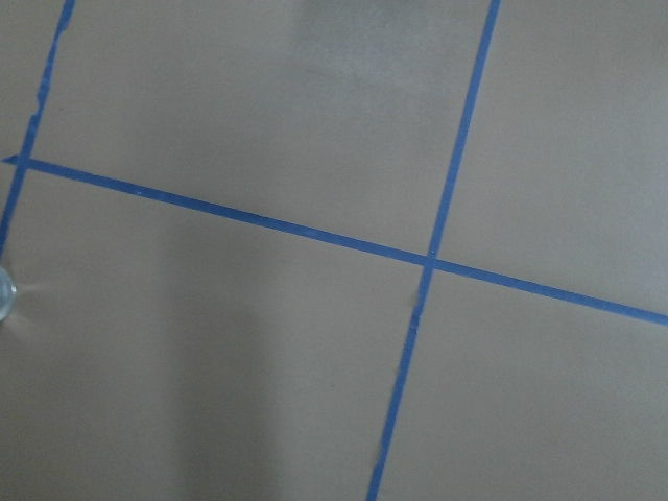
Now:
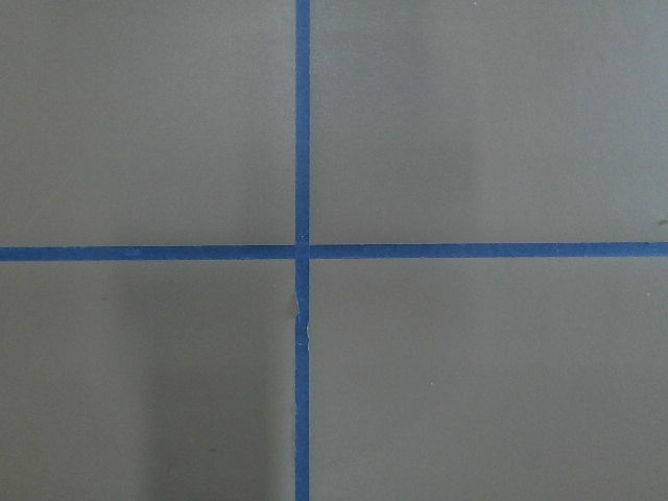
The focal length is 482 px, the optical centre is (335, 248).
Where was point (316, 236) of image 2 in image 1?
[442, 253]
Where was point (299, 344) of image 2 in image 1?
[411, 327]
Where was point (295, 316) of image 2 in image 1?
[414, 307]
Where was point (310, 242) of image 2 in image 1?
[437, 257]
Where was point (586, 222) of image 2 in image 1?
[631, 292]
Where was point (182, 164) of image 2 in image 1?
[360, 176]
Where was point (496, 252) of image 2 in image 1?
[564, 297]
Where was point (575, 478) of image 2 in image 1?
[577, 467]
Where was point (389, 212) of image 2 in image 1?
[498, 250]
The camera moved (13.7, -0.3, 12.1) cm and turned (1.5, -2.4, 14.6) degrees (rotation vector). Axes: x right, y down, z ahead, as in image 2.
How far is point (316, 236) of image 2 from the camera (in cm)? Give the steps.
Match in image 1: (442, 253)
Lens distortion: small
Without the rotation = (442, 253) rotated by (-1.5, 2.4, -14.6) degrees = (463, 236)
Disparity in x = 463 - 316 = 147 px
Pixels from centre = 463 - 335 = 128 px
Depth = (focal length * move right - pixels from centre * move ahead) / disparity = (482 * 13.7 - 128 * 12.1) / 147 = (6603.4 - 1548.8) / 147 = 5054.6 / 147 = 34.4 cm
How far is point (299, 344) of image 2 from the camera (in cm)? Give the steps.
Match in image 1: (411, 327)
Lens distortion: small
Without the rotation = (411, 327) rotated by (-1.5, 2.4, -14.6) degrees = (451, 316)
Disparity in x = 451 - 299 = 152 px
Pixels from centre = 451 - 335 = 116 px
Depth = (focal length * move right - pixels from centre * move ahead) / disparity = (482 * 13.7 - 116 * 12.1) / 152 = (6603.4 - 1403.6) / 152 = 5199.8 / 152 = 34.2 cm
